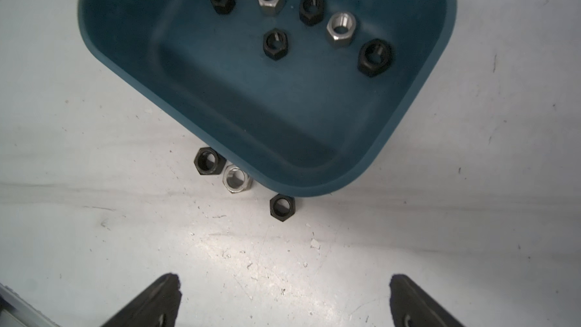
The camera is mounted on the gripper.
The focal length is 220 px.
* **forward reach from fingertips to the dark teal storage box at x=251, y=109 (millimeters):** 142
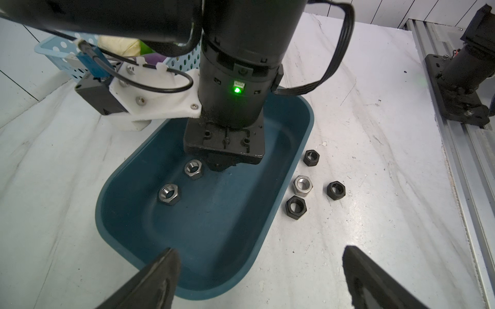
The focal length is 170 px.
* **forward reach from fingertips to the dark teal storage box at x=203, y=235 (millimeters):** 79
